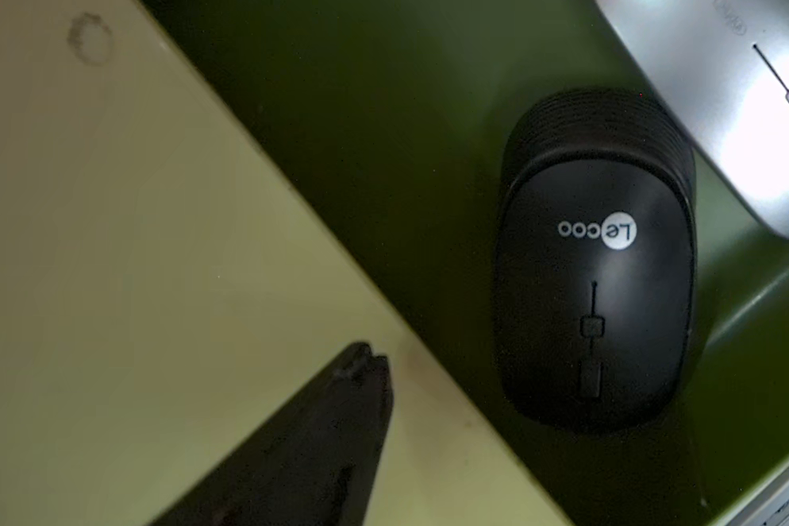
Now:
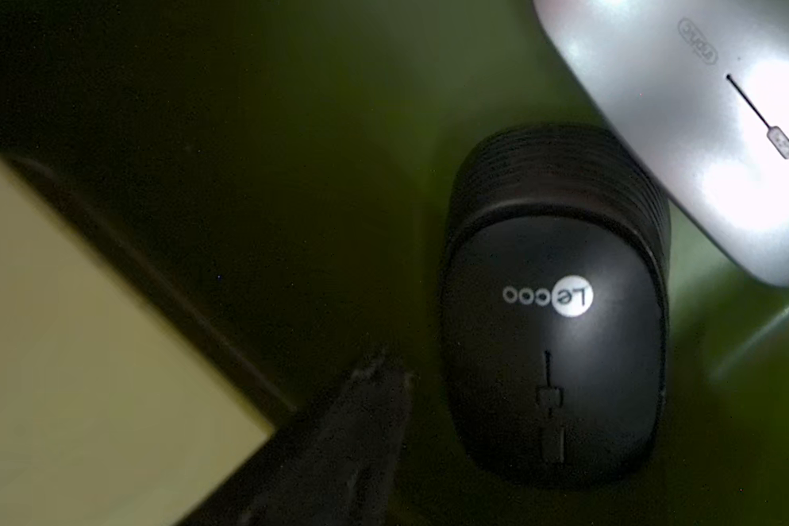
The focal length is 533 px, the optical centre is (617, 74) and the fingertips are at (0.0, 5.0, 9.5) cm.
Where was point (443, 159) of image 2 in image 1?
[496, 123]
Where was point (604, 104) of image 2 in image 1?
[648, 69]
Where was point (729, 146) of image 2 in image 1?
[752, 110]
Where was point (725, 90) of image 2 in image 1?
[752, 57]
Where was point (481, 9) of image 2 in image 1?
out of view
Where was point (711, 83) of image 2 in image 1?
[740, 51]
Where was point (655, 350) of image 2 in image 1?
[685, 287]
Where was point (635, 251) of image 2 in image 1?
[673, 194]
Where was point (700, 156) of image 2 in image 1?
[728, 119]
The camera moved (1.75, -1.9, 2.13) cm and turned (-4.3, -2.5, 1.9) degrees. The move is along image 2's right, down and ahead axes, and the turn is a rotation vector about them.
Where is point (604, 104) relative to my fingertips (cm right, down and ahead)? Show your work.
Same point in image 1: (648, 69)
Lens distortion: small
Corrected for the turn = (648, 69) rotated by (4.3, 2.5, -1.9) degrees = (671, 27)
Parallax in y = 27 - 104 = -77 px
Pixels from centre = 27 - 74 = -47 px
Depth = (focal length · move down - pixels from centre · move ahead) / parallax = (533 · (-1.9) - (-47) · 2.13) / (-77) = (-1012.7 - (-100.11)) / (-77) = -912.59 / (-77) = 11.9 cm
Right of the camera = (x - centre x) · depth / focal length = (604 - 617) · 11.9 / 533 = -0.3 cm
Down from the camera = (y - centre y) · depth / focal length = (104 - 74) · 11.9 / 533 = 0.7 cm
Offset = (right, down, depth) - fingertips = (-0.3, 0.7, 11.9) - (0.0, 5.0, 9.5) = (-0.3, -4.3, 2.4) cm
If I closed now, would that point be between the fingertips? no
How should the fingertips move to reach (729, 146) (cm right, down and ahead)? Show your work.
Same point in image 1: (752, 110)
Lens distortion: small
Corrected for the turn = (752, 110) rotated by (4.3, 2.5, -1.9) degrees = (777, 65)
Parallax in y = 65 - 146 = -81 px
Pixels from centre = 65 - 74 = -9 px
Depth = (focal length · move down - pixels from centre · move ahead) / parallax = (533 · (-1.9) - (-9) · 2.13) / (-81) = (-1012.7 - (-19.17)) / (-81) = -993.53 / (-81) = 12.3 cm
Right of the camera ≈ 2.6 cm
Down from the camera ≈ 1.5 cm
Offset = (right, down, depth) - fingertips = (2.6, 1.5, 12.3) - (0.0, 5.0, 9.5) = (2.6, -3.5, 2.8) cm
If I closed now, would that point be between the fingertips? no
